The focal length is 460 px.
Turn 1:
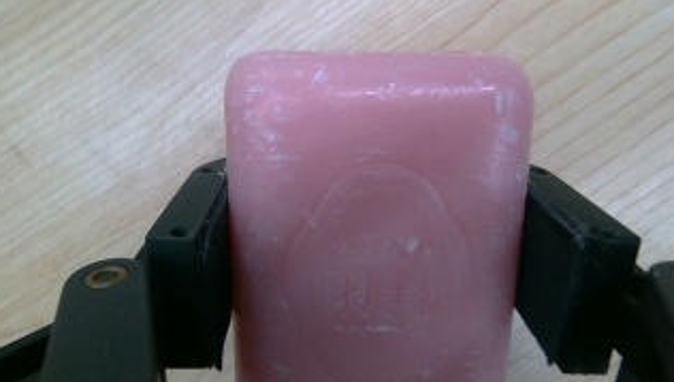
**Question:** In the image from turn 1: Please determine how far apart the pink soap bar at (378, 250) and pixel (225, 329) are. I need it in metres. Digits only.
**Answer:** 0.032

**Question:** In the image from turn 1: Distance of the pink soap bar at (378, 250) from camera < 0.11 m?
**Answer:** Yes

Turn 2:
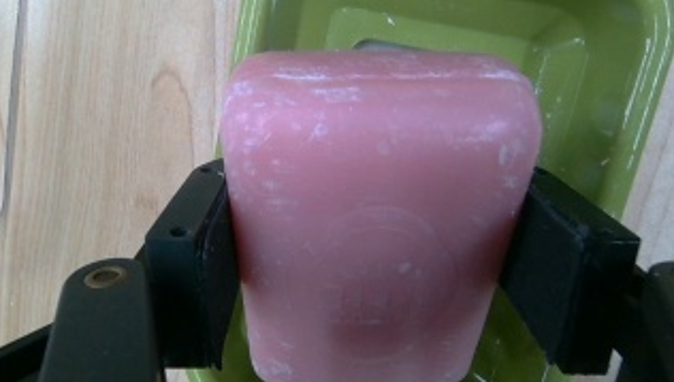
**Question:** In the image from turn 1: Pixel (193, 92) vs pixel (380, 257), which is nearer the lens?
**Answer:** pixel (380, 257)

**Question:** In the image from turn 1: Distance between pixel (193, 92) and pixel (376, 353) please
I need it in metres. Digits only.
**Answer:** 0.085

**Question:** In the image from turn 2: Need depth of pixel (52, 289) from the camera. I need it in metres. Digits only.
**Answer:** 0.158

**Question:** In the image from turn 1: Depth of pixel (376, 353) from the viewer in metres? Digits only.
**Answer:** 0.087

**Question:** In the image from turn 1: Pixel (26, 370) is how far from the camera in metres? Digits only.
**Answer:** 0.065

